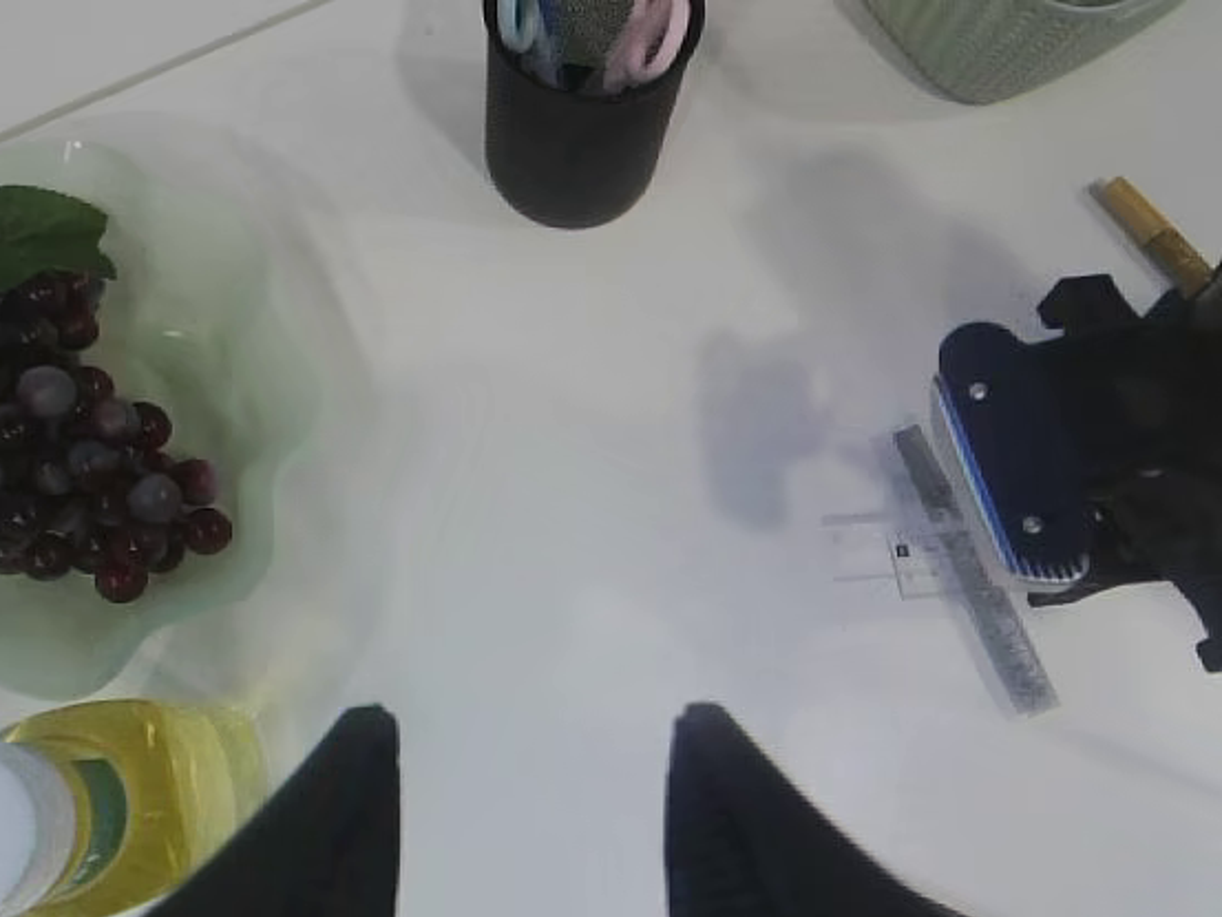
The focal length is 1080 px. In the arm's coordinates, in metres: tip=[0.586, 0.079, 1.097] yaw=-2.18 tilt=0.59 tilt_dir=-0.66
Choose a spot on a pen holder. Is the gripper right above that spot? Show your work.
Pen holder: pixel (571, 155)
Where the gripper would land: (493, 746)
Offset right in the image ≈ 0.027 m
Offset up in the image ≈ 0.234 m
Image right, in the arm's axes = (cos(yaw), sin(yaw)) = (cos(-2.18), sin(-2.18)) = (-0.572, -0.820)
Image up, in the arm's axes = (-sin(yaw), cos(yaw)) = (0.820, -0.572)
Move = offset right × image right + offset up × image up = 0.027 × (-0.572, -0.820) + 0.234 × (0.820, -0.572) = (0.176, -0.156) m
New position = tip + move = (0.586, 0.079) + (0.176, -0.156) = (0.762, -0.077) m
Distance to move = √(0.176² + (-0.156)²) = 0.235 m
Lined up (within 0.02 m)? 0.235 ≥ 0.02, so no
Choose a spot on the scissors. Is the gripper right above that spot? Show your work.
Scissors: pixel (644, 49)
Where the gripper would land: (493, 746)
Offset right in the image ≈ 0.050 m
Offset up in the image ≈ 0.254 m
Image right, in the arm's axes = (cos(yaw), sin(yaw)) = (cos(-2.18), sin(-2.18)) = (-0.572, -0.820)
Image up, in the arm's axes = (-sin(yaw), cos(yaw)) = (0.820, -0.572)
Move = offset right × image right + offset up × image up = 0.050 × (-0.572, -0.820) + 0.254 × (0.820, -0.572) = (0.180, -0.186) m
New position = tip + move = (0.586, 0.079) + (0.180, -0.186) = (0.766, -0.107) m
Distance to move = √(0.180² + (-0.186)²) = 0.259 m
Lined up (within 0.02 m)? 0.259 ≥ 0.02, so no
